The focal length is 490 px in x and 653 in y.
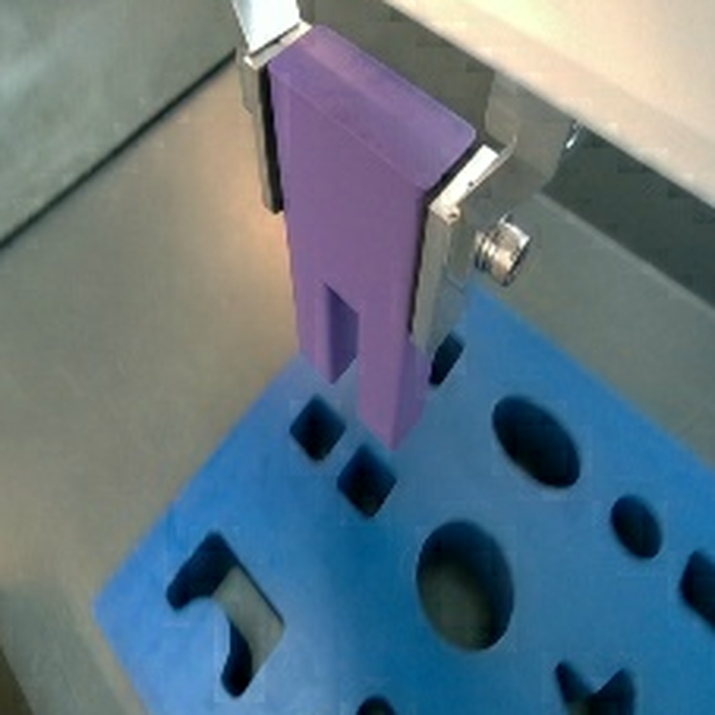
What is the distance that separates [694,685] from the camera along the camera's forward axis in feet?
0.676

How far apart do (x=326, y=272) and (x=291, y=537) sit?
0.379 feet

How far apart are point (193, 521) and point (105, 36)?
35.3 cm

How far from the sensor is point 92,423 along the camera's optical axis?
0.311 m

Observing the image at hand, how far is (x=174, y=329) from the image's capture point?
1.120ft

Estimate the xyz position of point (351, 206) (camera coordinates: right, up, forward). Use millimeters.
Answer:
(-2, 30, 129)

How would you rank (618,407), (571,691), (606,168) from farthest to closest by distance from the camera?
(606,168)
(618,407)
(571,691)

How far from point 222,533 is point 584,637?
0.164 m

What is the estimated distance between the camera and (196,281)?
0.359 meters

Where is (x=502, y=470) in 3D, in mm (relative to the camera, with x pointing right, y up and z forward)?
(70, -42, 244)

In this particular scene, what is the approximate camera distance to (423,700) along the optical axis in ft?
0.664

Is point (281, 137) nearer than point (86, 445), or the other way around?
point (281, 137)

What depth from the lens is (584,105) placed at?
0.073m

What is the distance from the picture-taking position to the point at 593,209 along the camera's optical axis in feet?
1.211

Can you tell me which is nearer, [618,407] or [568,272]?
[618,407]

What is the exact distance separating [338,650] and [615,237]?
29.9cm

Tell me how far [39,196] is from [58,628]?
264 mm

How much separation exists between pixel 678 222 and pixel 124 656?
377 mm

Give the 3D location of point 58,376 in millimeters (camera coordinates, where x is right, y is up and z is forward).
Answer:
(-206, -10, 326)

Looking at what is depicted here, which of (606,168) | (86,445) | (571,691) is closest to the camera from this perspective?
(571,691)

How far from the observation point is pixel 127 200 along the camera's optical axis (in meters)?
0.396

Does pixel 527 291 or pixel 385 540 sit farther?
pixel 527 291

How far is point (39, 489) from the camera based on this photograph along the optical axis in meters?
0.293
